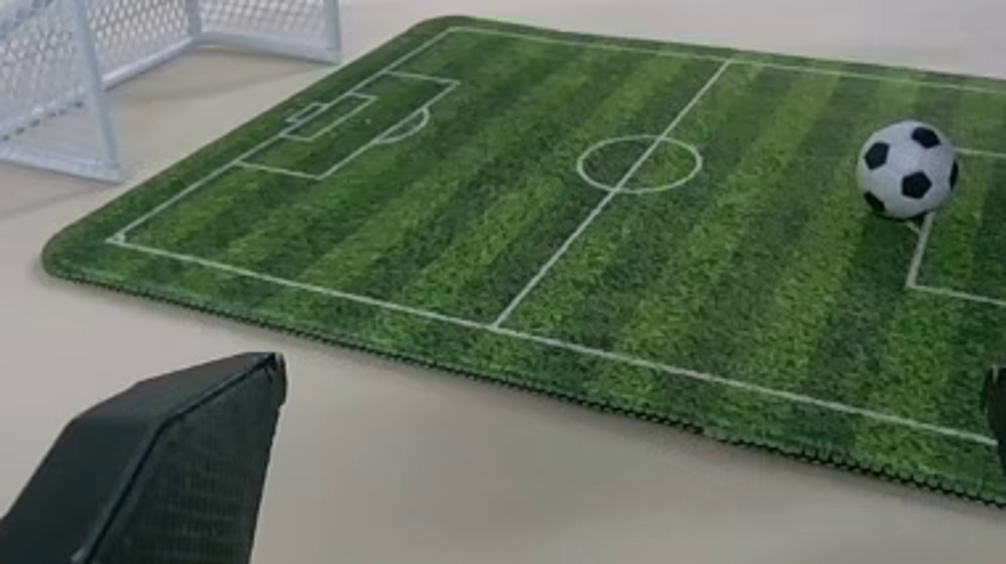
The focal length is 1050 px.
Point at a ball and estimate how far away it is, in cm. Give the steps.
Position in the image: (906, 170)
Edges: (856, 170), (959, 170)
Size in pixels = 959 - 856 = 103 px
Real size ≈ 2.4 cm
Depth = focal length × real size / size in pixels = 1050 × 2.4 / 103 = 24.5 cm
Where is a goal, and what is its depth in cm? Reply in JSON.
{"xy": [152, 25], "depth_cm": 37.8}
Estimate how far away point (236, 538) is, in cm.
8.9
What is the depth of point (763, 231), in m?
0.246
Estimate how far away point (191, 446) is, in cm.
7.8
